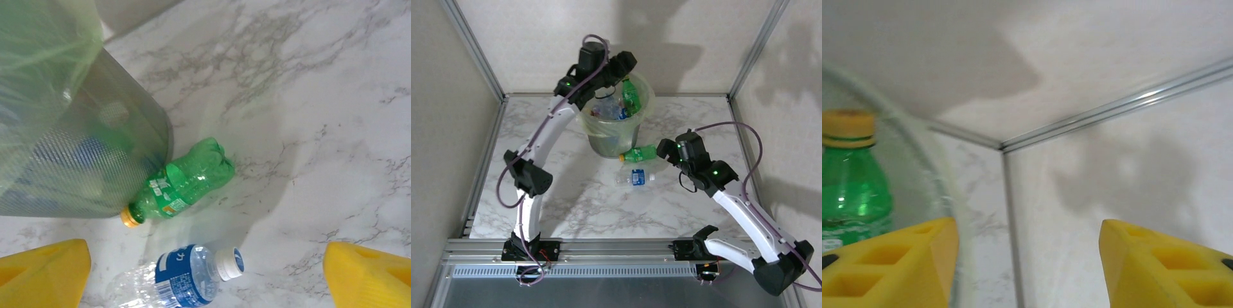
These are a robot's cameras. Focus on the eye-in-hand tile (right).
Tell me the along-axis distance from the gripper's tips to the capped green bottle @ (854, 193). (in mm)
65 millimeters
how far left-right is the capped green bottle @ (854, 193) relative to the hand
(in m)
left: 0.12 meters
